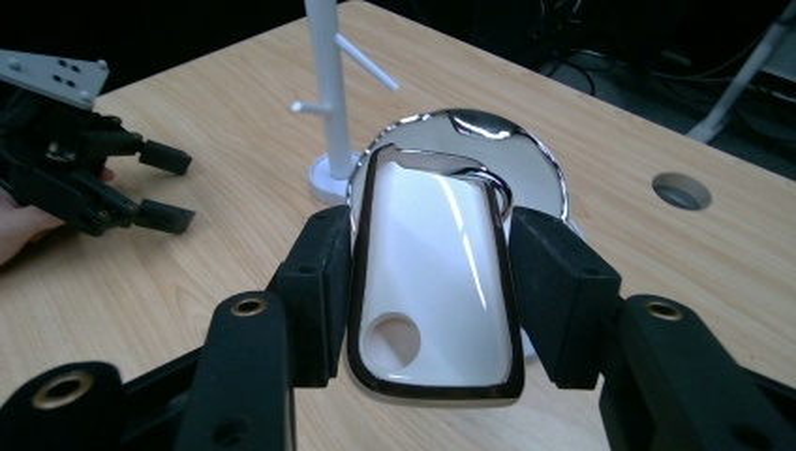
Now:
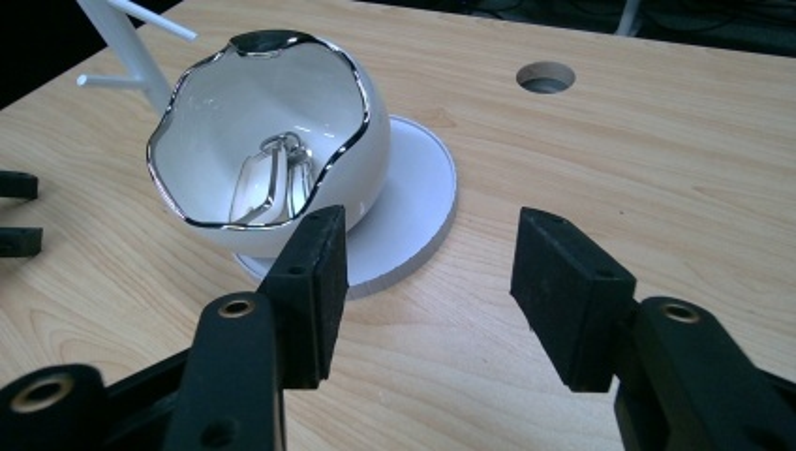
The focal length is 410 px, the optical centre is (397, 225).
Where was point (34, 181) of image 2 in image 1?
[188, 160]
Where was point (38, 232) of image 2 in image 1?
[192, 214]
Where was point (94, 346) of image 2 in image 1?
hidden
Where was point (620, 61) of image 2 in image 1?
[759, 194]
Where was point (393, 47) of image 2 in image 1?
[531, 116]
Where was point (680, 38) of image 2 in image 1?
[766, 144]
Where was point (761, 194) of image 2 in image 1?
out of view
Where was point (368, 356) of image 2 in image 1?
[495, 431]
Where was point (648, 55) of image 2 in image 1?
[789, 196]
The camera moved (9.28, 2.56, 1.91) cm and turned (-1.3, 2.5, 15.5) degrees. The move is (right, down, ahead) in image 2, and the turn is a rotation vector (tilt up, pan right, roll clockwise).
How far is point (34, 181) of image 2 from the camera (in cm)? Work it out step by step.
Same point in image 1: (188, 160)
Lens distortion: small
With the camera's turn undone = (188, 160) rotated by (1.3, -2.5, -15.5) degrees = (153, 211)
Shift in x = 153 - 34 = 119 px
Pixels from centre = 153 - 397 = -244 px
Depth = (focal length * move right - pixels from centre * move ahead) / shift = (410 * 9.28 - (-244) * 1.91) / 119 = (3804.8 - (-466.04)) / 119 = 4270.84 / 119 = 35.9 cm
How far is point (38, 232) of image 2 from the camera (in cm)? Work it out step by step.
Same point in image 1: (192, 214)
Lens distortion: small
With the camera's turn undone = (192, 214) rotated by (1.3, -2.5, -15.5) degrees = (173, 263)
Shift in x = 173 - 38 = 135 px
Pixels from centre = 173 - 397 = -224 px
Depth = (focal length * move right - pixels from centre * move ahead) / shift = (410 * 9.28 - (-224) * 1.91) / 135 = (3804.8 - (-427.84)) / 135 = 4232.64 / 135 = 31.4 cm
